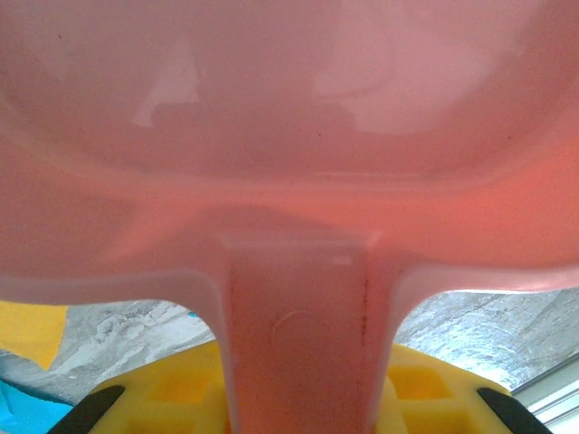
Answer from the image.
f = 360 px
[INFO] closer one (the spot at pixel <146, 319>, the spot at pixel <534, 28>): the spot at pixel <534, 28>
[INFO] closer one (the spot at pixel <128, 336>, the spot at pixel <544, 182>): the spot at pixel <544, 182>
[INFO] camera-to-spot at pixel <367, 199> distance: 6.7 cm
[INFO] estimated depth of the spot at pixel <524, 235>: 5.7 cm
